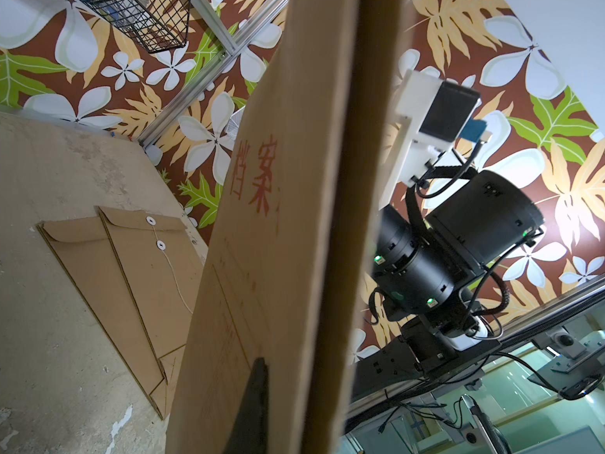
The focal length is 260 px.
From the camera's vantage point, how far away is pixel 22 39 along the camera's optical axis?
38.2 centimetres

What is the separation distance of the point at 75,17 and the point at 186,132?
0.40m

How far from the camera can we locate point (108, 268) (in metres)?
0.42

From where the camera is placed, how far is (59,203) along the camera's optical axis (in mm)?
410

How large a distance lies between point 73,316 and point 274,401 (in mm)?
423

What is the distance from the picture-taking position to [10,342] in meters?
0.27

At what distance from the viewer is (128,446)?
1.042ft

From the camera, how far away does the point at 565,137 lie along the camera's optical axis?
0.68m

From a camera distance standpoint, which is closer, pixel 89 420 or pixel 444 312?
pixel 444 312

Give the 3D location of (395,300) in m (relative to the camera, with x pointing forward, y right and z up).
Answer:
(0.251, 0.083, -0.062)

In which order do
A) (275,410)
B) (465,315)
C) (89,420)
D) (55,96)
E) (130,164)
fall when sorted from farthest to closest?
1. (130,164)
2. (55,96)
3. (89,420)
4. (465,315)
5. (275,410)

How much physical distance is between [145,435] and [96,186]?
445mm

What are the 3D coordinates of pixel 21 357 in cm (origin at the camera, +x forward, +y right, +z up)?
(26.8, -32.5, -14.2)

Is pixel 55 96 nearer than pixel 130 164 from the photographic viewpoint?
Yes

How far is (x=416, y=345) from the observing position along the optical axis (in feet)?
1.64

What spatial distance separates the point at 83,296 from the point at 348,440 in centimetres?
85.7

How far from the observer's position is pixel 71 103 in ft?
1.75

